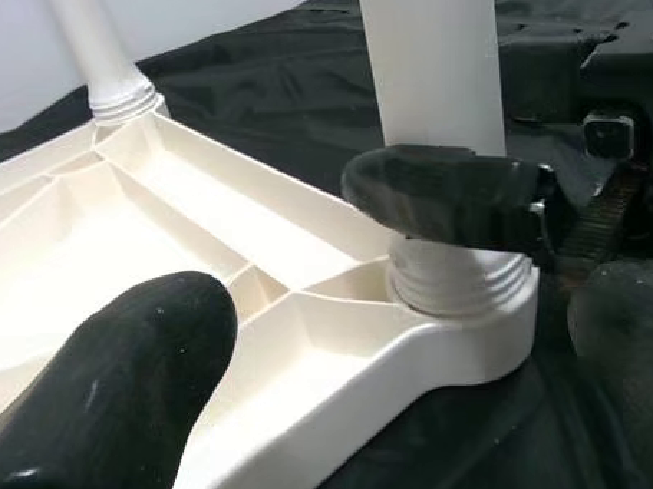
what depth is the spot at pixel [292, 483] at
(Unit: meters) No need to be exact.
0.18 m

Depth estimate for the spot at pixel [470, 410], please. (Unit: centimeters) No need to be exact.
20 cm

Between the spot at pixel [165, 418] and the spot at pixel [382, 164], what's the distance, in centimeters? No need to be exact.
11 cm

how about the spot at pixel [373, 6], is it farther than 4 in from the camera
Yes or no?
Yes

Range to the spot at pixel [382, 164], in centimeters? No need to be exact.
16 cm

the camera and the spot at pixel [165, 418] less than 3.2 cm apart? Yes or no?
No

